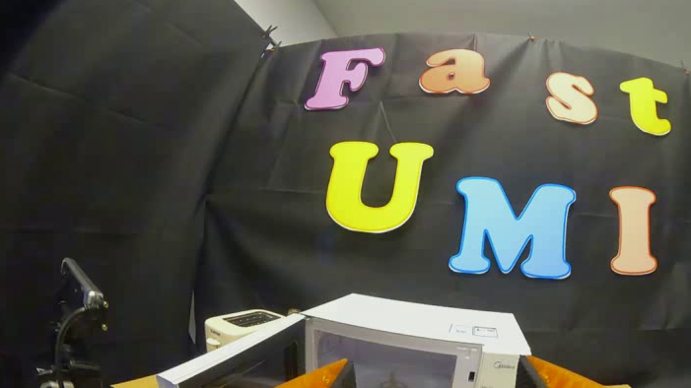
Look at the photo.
How far from the camera would you say the point at column 342, row 161 is? Reply in plain English.

Seen from the camera, the point at column 342, row 161 lies at a depth of 99.4 cm.

Estimate depth: the point at column 512, row 307. Reply in plain English.

In this image, the depth of the point at column 512, row 307 is roughly 70.2 cm.

What's the range from the camera to the point at column 650, row 59? Reply in plain English.

The distance from the camera to the point at column 650, row 59 is 71.0 cm.

Give me the range from the camera to the point at column 200, row 270. Reply in plain English.

From the viewpoint of this photo, the point at column 200, row 270 is 102.5 cm away.

